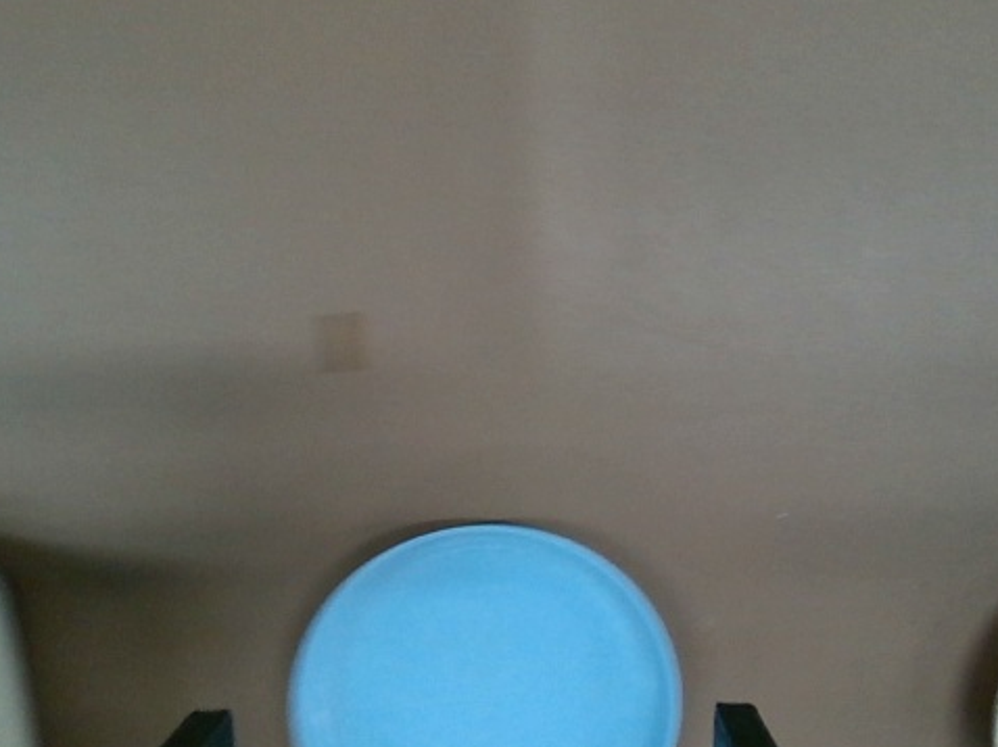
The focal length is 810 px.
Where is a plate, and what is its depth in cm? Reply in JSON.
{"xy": [485, 693], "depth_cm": 43.3}
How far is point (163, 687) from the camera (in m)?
0.43
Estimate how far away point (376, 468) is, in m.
0.42
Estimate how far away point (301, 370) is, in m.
0.41
